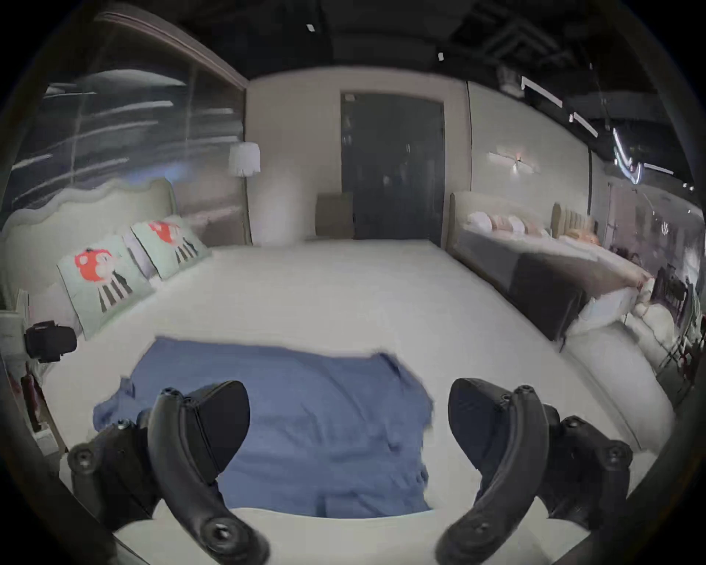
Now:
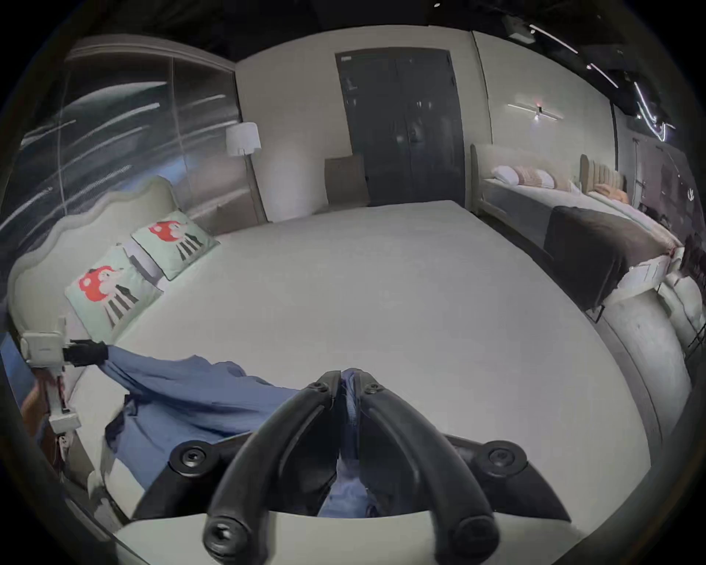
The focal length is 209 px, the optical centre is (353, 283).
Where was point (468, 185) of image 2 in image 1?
[444, 230]
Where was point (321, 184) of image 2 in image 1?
[308, 216]
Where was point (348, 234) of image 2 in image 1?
[340, 262]
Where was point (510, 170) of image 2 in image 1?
[485, 217]
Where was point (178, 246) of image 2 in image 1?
[176, 248]
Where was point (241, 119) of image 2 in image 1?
[243, 138]
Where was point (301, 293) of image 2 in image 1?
[305, 303]
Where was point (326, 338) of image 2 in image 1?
[333, 335]
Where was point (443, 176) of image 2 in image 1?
[423, 219]
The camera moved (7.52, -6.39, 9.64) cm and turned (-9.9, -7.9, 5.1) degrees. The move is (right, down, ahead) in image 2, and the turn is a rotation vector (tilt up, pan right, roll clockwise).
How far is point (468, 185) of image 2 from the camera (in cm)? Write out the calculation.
Match in image 1: (444, 230)
Lens distortion: too large to triangulate
Depth: about 234.8 cm
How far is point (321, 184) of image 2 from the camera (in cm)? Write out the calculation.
Match in image 1: (308, 216)
Lens distortion: too large to triangulate
Depth: about 248.7 cm
